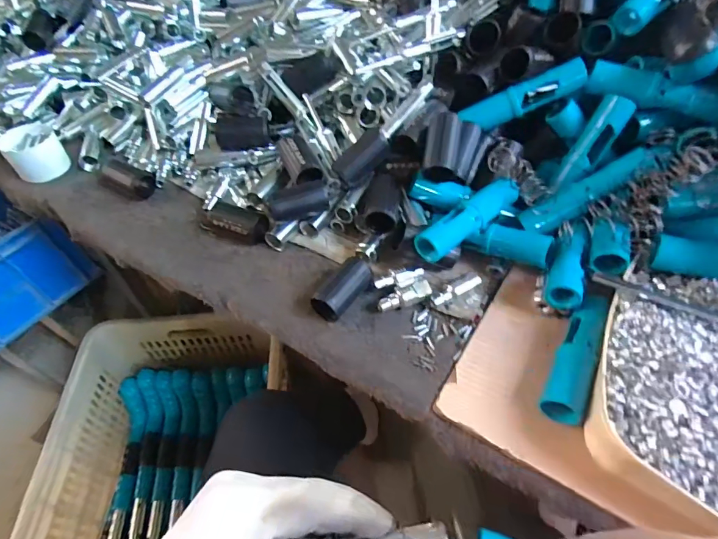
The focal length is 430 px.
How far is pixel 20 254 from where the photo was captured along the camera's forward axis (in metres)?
0.662

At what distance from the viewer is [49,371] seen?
944 millimetres

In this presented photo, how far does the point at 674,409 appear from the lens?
0.929ft

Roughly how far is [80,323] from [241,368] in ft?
1.668

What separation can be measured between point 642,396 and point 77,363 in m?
0.819

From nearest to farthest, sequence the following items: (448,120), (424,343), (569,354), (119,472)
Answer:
(569,354) → (424,343) → (448,120) → (119,472)

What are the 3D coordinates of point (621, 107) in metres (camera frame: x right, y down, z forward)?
(0.244, -0.150, 0.416)

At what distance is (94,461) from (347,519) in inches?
28.16

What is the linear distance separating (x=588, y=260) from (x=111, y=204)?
0.529 meters

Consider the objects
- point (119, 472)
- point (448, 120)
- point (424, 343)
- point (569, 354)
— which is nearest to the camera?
point (569, 354)

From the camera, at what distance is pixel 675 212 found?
383 mm

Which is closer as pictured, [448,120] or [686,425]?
[686,425]

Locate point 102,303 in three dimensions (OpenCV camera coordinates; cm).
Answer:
(-69.3, 9.4, 111.8)

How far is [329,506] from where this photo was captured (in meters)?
0.204

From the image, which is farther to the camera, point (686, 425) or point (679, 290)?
point (679, 290)

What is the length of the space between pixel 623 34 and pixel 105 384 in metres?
0.935

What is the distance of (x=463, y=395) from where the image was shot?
0.353m

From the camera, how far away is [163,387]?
825 millimetres

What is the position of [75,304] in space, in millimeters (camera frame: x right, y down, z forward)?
(-709, 88, 1030)

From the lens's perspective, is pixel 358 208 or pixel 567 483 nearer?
pixel 567 483

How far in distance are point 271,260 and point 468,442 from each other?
26.6 cm

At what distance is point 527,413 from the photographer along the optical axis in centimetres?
33.9

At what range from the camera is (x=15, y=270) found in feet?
2.153
